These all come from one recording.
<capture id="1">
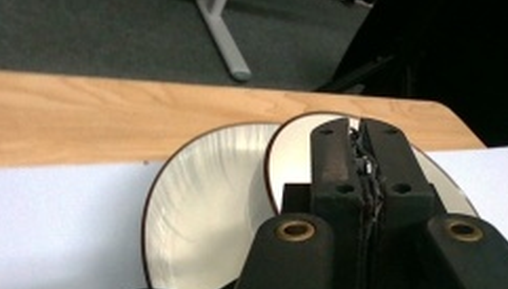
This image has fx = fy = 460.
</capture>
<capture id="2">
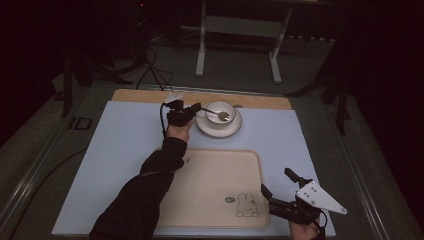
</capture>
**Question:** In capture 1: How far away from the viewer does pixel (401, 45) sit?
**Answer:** Judging by eye, pixel (401, 45) is 137.5 centimetres from the camera.

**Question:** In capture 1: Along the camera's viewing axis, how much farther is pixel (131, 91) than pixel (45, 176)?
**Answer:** The range offset of pixel (131, 91) beyond pixel (45, 176) is 10.1 centimetres.

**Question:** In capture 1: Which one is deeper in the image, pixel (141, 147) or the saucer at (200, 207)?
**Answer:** Checking the saucer at (200, 207) against pixel (141, 147), the farther from the camera turns out to be pixel (141, 147).

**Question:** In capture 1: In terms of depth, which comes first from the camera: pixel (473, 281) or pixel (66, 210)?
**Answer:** Comparing how far pixel (473, 281) and pixel (66, 210) are from the camera, the nearer is pixel (473, 281).

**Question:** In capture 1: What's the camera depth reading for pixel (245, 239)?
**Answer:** The distance from the camera to pixel (245, 239) is 23.0 centimetres.

